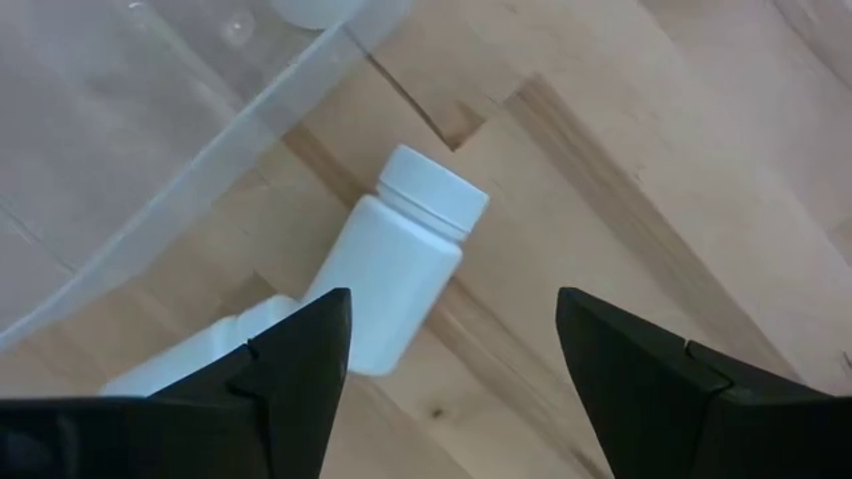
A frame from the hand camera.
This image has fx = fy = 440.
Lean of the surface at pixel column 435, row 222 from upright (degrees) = 78
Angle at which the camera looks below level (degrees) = 81
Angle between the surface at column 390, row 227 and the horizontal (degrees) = 20
